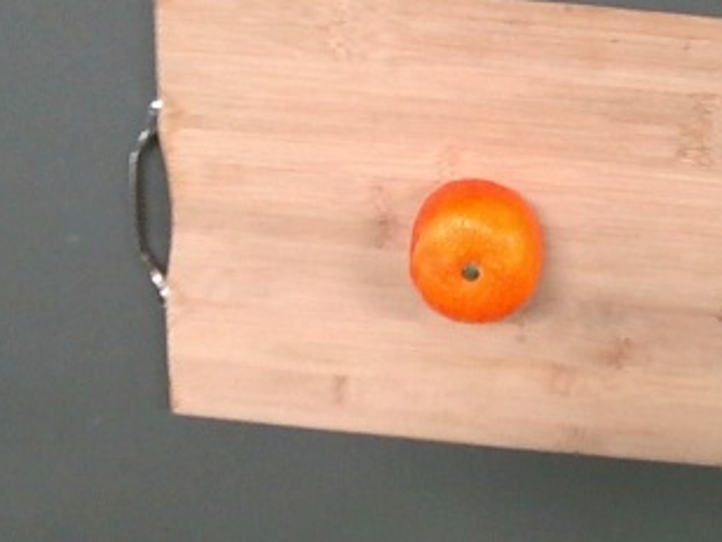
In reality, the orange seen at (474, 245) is 2.4 inches wide.
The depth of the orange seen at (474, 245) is 16.6 inches.
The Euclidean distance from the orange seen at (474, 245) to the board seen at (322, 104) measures 4.4 inches.
